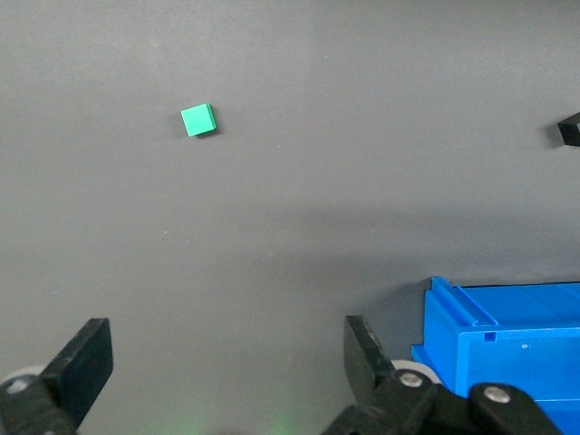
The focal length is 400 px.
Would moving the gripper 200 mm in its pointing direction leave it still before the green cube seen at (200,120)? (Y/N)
Y
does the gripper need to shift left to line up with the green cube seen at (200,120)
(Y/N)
Y
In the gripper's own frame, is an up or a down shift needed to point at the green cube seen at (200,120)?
up
